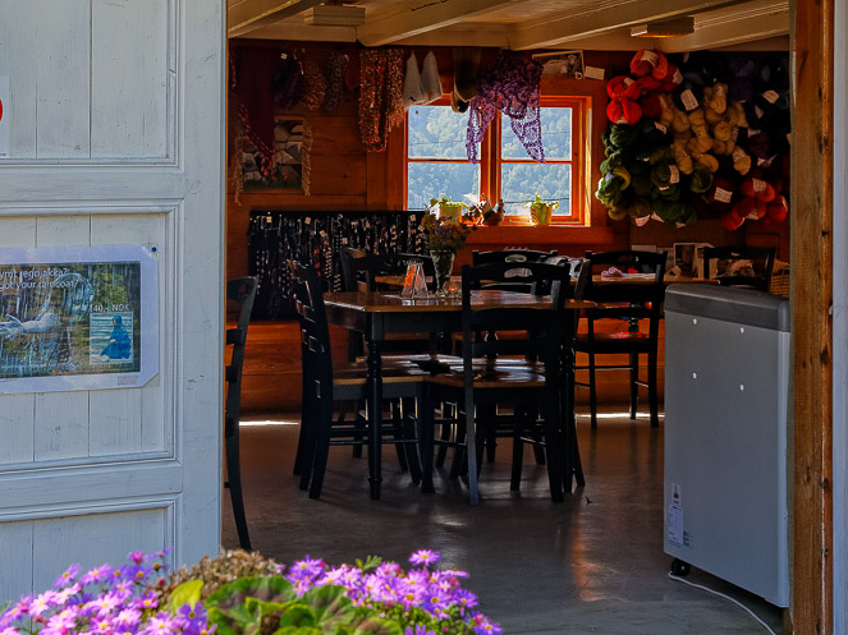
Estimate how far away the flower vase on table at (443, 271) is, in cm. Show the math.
Edges: (443, 248), (443, 293)
Real span ≈ 23.8 cm
Apparent span = 293 − 248 = 45 px
Focal length ≈ 1450 px
Depth = focal length × real span / apparent span = 1450 × 23.8 / 45 = 766.9 cm
